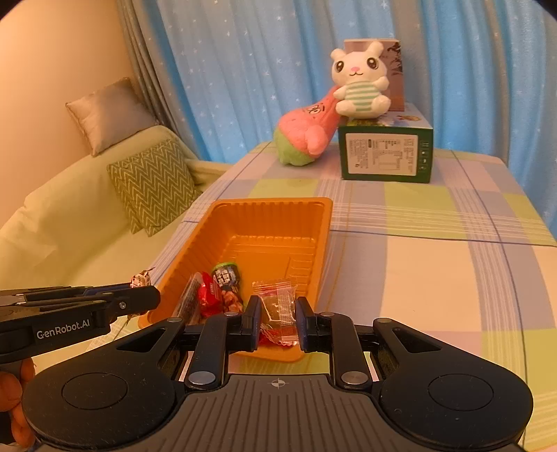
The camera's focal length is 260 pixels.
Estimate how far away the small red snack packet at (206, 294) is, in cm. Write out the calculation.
True size ≈ 3.0 cm
Edge pixels: (197, 296), (220, 292)
Size in pixels = √((220 − 197)² + (296 − 292)²) = 23 px
Depth = focal length × true size ÷ size in pixels = 260 × 3.0 ÷ 23 = 33.9 cm
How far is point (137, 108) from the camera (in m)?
1.20
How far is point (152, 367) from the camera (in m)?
0.06
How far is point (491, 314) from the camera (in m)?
0.25
